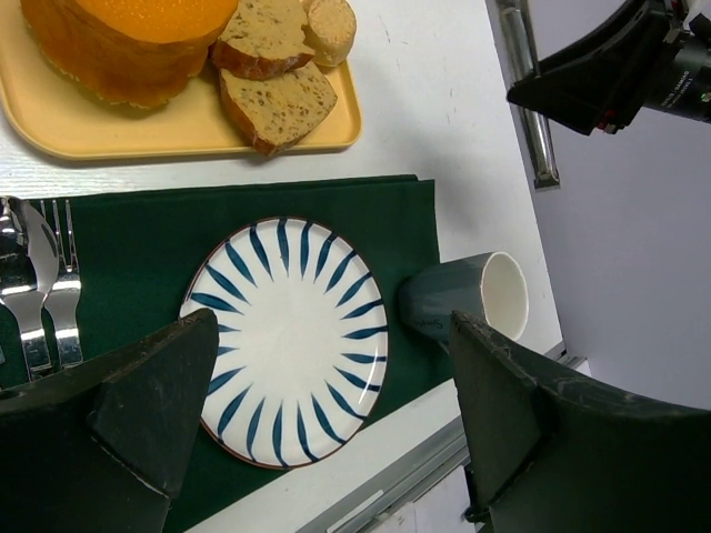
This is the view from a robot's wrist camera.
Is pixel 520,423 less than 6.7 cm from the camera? No.
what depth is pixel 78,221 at Roughly 26.9 cm.
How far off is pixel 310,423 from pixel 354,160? Roughly 26.8 cm.
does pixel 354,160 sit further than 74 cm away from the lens No.
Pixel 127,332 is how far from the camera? Roughly 28.8 cm.
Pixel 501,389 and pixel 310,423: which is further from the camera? Pixel 310,423.
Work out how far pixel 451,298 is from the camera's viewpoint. Roughly 39.9 cm.
